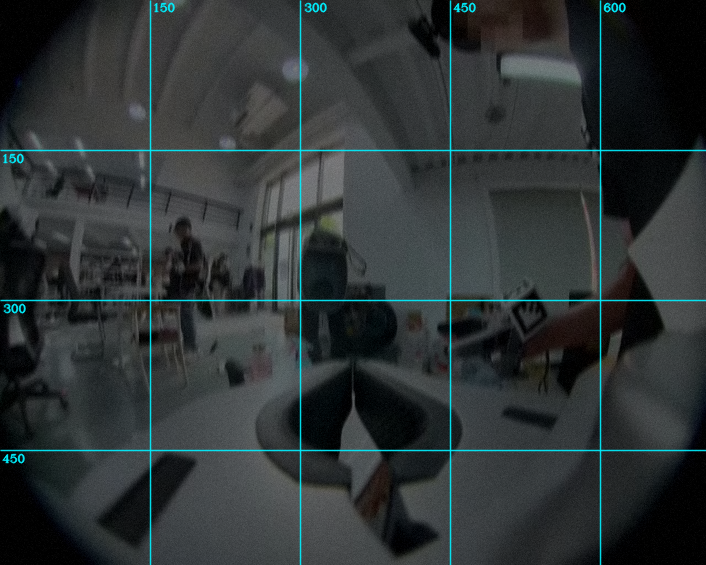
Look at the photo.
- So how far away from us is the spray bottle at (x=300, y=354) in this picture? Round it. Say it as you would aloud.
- fifty-four centimetres
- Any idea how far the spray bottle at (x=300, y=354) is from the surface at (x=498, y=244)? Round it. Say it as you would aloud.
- two hundred eighty-three centimetres
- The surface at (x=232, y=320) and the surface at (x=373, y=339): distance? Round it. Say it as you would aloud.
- three hundred forty-nine centimetres
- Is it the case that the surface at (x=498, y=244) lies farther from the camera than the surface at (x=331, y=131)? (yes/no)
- no
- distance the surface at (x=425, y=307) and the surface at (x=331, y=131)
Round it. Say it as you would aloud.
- four hundred eighty-seven centimetres
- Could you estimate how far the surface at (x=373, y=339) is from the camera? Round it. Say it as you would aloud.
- one hundred eighty-six centimetres
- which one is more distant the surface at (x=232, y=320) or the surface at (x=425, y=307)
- the surface at (x=232, y=320)
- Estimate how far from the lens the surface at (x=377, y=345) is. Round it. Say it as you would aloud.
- two hundred centimetres
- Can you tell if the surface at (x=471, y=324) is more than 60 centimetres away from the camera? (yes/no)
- no
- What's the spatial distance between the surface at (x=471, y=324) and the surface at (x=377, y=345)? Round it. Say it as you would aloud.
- one hundred eighty-seven centimetres
